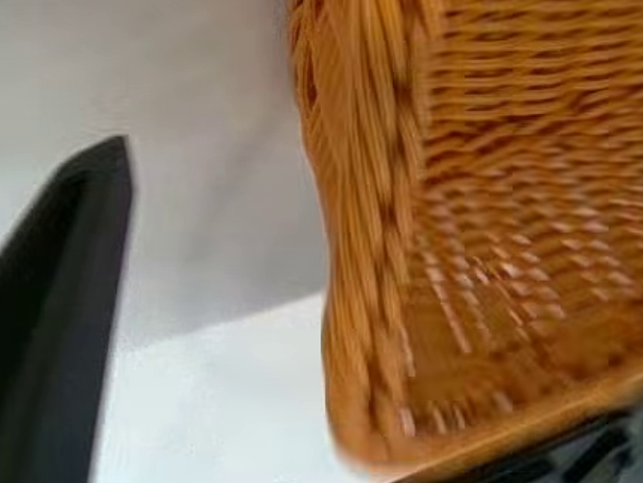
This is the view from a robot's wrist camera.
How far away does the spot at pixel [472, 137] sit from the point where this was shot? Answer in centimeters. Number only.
29.4
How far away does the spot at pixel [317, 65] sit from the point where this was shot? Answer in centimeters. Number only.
22.9
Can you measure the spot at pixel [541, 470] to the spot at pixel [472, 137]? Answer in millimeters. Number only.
281
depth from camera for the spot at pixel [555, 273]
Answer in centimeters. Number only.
26.9
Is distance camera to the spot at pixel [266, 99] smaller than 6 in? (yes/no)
No.
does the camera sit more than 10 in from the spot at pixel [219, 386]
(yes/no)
Yes.
